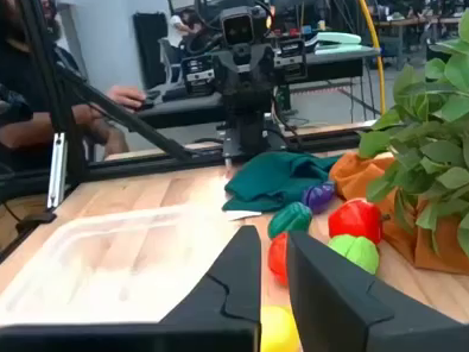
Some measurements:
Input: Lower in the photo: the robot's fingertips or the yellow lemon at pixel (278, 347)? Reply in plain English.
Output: The yellow lemon at pixel (278, 347) is lower in the photo.
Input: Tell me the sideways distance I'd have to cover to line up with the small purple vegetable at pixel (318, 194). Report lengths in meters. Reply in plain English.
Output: The off-center distance of the small purple vegetable at pixel (318, 194) from the gripper centerline is 0.108 meters right.
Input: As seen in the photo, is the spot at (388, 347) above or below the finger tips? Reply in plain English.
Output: In the photo, the spot at (388, 347) is below the finger tips.
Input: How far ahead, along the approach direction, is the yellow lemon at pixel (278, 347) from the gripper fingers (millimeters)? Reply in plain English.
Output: In the pointing direction, the distance still to close between the jaws and the yellow lemon at pixel (278, 347) is 123 millimeters.
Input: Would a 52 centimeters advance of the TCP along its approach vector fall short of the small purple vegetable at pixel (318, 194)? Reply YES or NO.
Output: NO
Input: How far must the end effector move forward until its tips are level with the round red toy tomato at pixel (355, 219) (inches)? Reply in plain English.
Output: Moving straight along its axis, the tool tip reaches the level of the round red toy tomato at pixel (355, 219) after 10.5 inches.
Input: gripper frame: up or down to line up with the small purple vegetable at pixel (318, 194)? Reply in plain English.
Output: In the gripper frame, pointing straight at the small purple vegetable at pixel (318, 194) requires the gripper to move down.
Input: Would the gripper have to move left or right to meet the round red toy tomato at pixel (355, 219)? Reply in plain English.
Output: The lateral correction needed for the round red toy tomato at pixel (355, 219) is to the right.
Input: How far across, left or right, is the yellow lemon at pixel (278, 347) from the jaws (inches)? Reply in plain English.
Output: Compared with the fingertips, the yellow lemon at pixel (278, 347) sits off to the side by 1.0 inches right.
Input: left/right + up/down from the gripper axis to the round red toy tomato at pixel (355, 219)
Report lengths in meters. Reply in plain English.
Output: The in-plane displacement from the gripper axis to the round red toy tomato at pixel (355, 219) amounts to 0.121 meters right and 0.127 meters down.
